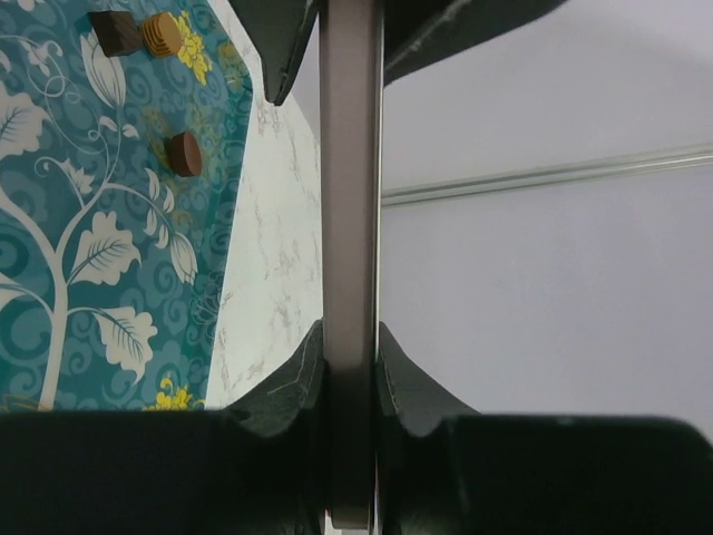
Guess how far the point at 685,337 is from the lens. Roughly is fine. Use a full sentence.
The distance between the camera and the point at 685,337 comes out to 27 in.
Range to the point at 243,311? Roughly is fine. Tell me briefly.
The depth of the point at 243,311 is 17 in.
Can you see whether the point at 615,292 or the point at 528,57 is farther from the camera? Use a full sentence.
Looking at the point at 615,292 and the point at 528,57, the one further back is the point at 615,292.
What's the 3D distance the point at 423,145 to the point at 243,311? Roughly is fine. Use a full sentence.
The Euclidean distance from the point at 423,145 to the point at 243,311 measures 19 in.
